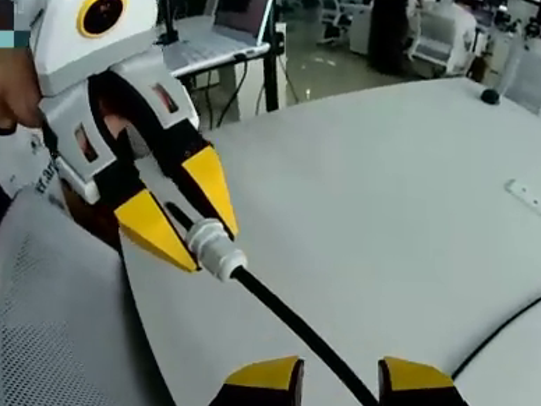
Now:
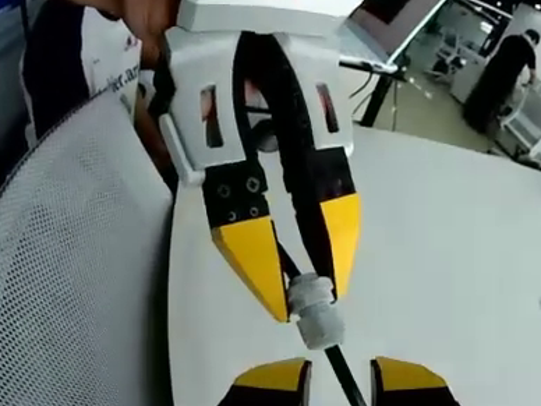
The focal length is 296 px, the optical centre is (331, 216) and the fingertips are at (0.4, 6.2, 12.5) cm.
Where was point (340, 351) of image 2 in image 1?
[251, 274]
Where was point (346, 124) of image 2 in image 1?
[184, 102]
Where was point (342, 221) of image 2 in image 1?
[205, 170]
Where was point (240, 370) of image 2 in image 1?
[230, 370]
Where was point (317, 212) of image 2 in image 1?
[183, 172]
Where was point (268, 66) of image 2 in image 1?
[118, 93]
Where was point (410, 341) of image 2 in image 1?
[383, 269]
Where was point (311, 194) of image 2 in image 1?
[174, 162]
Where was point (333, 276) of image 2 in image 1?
[218, 214]
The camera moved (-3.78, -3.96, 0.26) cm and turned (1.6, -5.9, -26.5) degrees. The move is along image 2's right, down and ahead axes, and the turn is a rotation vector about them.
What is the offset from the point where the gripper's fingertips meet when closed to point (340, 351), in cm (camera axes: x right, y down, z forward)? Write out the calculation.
Match in image 1: (251, 274)
Lens distortion: too large to triangulate
Depth by eye ≈ 12.5 cm
Right of the camera ≈ 0.4 cm
Down from the camera ≈ 6.2 cm
From the fingertips = (right, down, depth) - fingertips = (0.4, 6.2, 12.5) - (0.4, 6.2, 12.5) = (0.0, 0.0, 0.0) cm
Would the fingertips close on that exact spot? yes
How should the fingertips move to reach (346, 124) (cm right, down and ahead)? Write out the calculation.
Match in image 1: (184, 102)
Lens distortion: too large to triangulate
Depth by eye ≈ 13.8 cm
Right of the camera = (x - centre x) * depth / focal length = (346 - 331) * 13.8 / 296 = 0.7 cm
Down from the camera = (y - centre y) * depth / focal length = (124 - 216) * 13.8 / 296 = -4.3 cm
From the fingertips = (right, down, depth) - fingertips = (0.7, -4.3, 13.8) - (0.4, 6.2, 12.5) = (0.3, -10.5, 1.3) cm
Would the fingertips close on that exact spot? no
